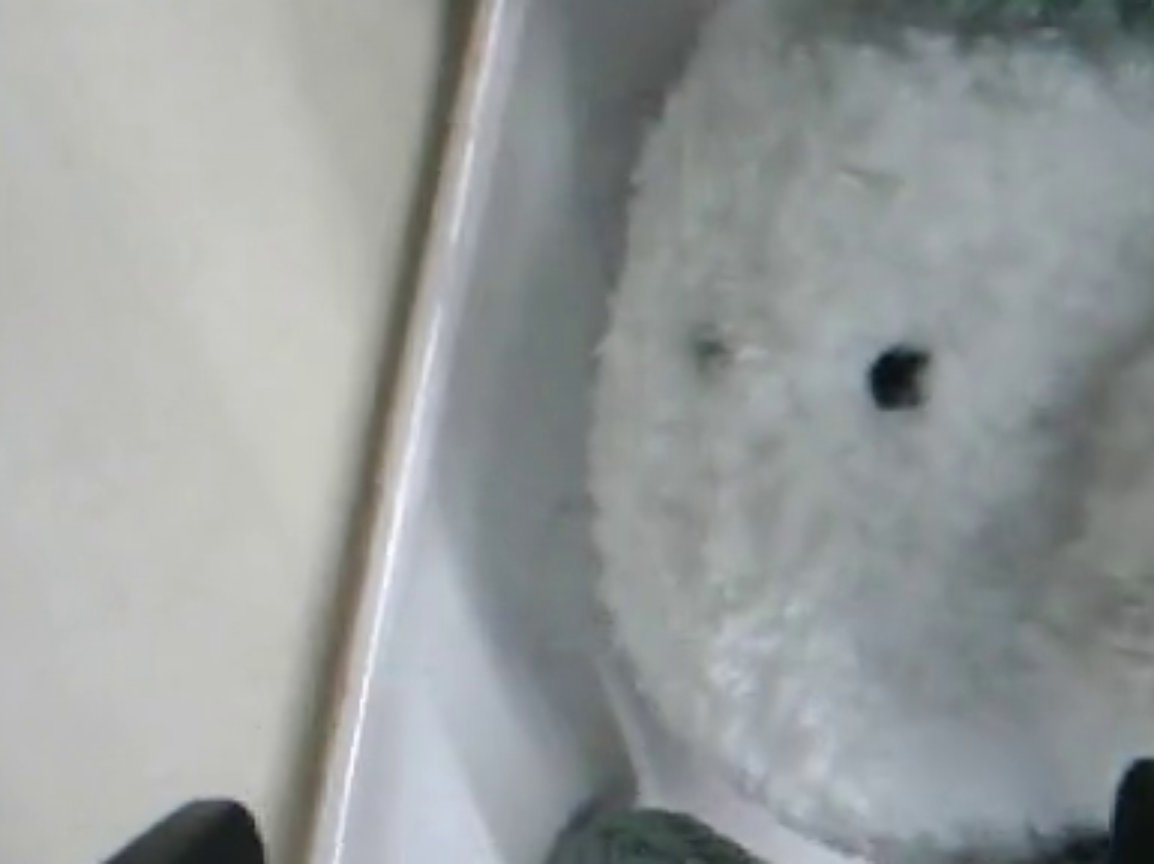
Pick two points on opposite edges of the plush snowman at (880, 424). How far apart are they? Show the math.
Actual size ≈ 9.9 cm
Edges: (754, 796), (1012, 38)
Size in pixels = √((1012 − 754)² + (796 − 38)²) = 801 px
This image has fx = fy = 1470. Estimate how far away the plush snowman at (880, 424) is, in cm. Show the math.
Distance = focal length × actual size / size in pixels = 1470 × 9.9 / 801 = 18.2 cm
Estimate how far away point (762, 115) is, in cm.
18.6
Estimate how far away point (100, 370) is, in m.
0.211
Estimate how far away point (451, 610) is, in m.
0.259
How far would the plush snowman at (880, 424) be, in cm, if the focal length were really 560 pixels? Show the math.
Distance = focal length × actual size / size in pixels = 560 × 9.9 / 801 = 6.9 cm
